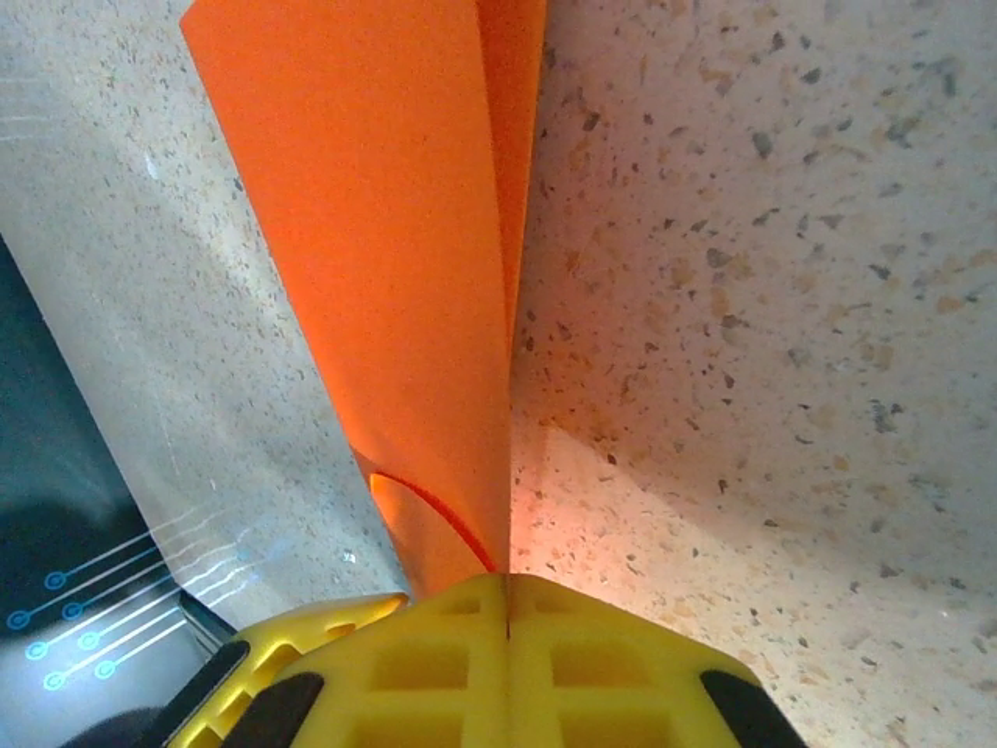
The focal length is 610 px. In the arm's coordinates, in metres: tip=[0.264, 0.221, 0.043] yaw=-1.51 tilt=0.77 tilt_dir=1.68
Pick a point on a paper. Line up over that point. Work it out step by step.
Paper: at (390, 234)
Going straight down, the gripper lands at: (636, 500)
Gap right in the image ≈ -0.048 m
Gap up in the image ≈ 0.045 m
Image right, in the arm's axes = (cos(yaw), sin(yaw)) = (cos(-1.51), sin(-1.51)) = (0.061, -0.998)
Image up, in the arm's axes = (-sin(yaw), cos(yaw)) = (0.998, 0.061)
Move = gap right × image right + gap up × image up = -0.048 × (0.061, -0.998) + 0.045 × (0.998, 0.061) = (0.042, 0.051) m
Goal = tip + move = (0.264, 0.221) + (0.042, 0.051) = (0.306, 0.272) m
Length of the move = √(0.042² + 0.051²) = 0.066 m
Lined up before moving (within 0.02 m)? 0.066 ≥ 0.02, so no
